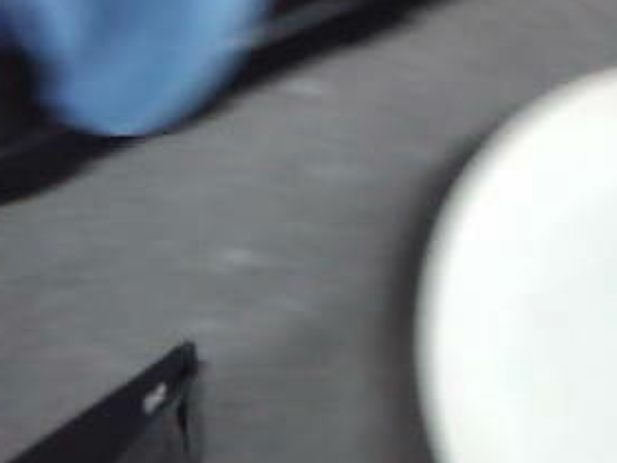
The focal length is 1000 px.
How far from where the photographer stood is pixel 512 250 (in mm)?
308

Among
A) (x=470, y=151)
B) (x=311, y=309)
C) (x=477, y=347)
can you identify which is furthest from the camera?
(x=470, y=151)

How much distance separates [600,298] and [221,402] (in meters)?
0.12

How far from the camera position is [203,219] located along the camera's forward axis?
1.079 feet

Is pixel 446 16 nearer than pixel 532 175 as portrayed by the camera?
No

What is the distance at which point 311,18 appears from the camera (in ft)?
1.09

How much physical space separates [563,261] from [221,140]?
0.12 meters

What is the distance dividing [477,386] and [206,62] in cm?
12.3

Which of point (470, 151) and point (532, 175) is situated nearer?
point (532, 175)

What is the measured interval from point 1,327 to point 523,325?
0.15 m

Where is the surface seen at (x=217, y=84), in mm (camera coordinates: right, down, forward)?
(-30, -48, 334)

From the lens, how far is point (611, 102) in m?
0.32

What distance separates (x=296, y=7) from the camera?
0.34 metres

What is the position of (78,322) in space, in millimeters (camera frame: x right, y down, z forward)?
(-67, 26, 315)

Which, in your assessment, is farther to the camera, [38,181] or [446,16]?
[446,16]

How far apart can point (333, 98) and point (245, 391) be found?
10.4 centimetres

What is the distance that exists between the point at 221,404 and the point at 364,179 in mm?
85

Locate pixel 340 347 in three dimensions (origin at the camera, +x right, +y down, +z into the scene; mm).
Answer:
(10, 35, 313)

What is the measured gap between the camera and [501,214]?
0.31 metres

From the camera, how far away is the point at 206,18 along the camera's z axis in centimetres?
23.2

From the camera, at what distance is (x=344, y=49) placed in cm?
35.5

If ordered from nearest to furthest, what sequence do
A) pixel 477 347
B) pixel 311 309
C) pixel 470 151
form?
pixel 477 347 → pixel 311 309 → pixel 470 151

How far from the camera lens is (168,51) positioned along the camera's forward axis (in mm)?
284
